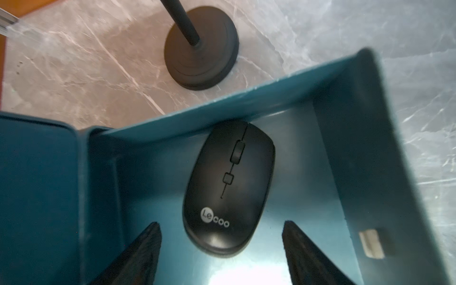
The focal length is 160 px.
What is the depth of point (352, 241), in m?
0.115
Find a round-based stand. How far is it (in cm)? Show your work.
Pixel: (200, 64)
Endpoints: (172, 77), (231, 20)
Span in pixels = sqrt((231 - 172)^2 + (77 - 20)^2) = 82 px
Real span ≈ 11.1 cm
Depth = focal length * real span / span in pixels = 160 * 11.1 / 82 = 21.7 cm
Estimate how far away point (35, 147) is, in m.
0.070
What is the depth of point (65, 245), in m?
0.074
